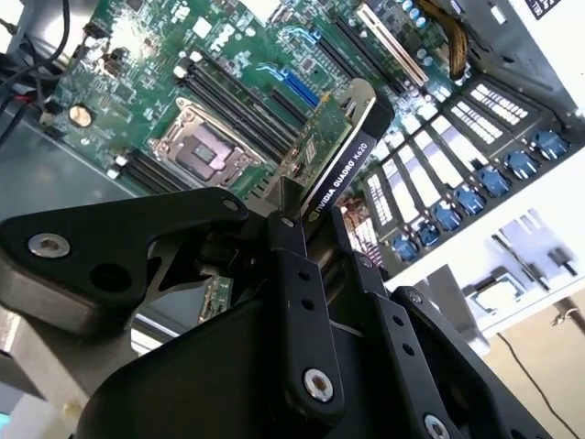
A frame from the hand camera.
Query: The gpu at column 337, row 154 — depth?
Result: About 13.0 cm.
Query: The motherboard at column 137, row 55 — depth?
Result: About 32.5 cm.
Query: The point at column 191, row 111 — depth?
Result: About 34.9 cm.
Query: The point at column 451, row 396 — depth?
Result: About 8.9 cm.
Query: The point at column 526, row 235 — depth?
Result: About 44.3 cm.
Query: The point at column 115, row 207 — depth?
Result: About 8.2 cm.
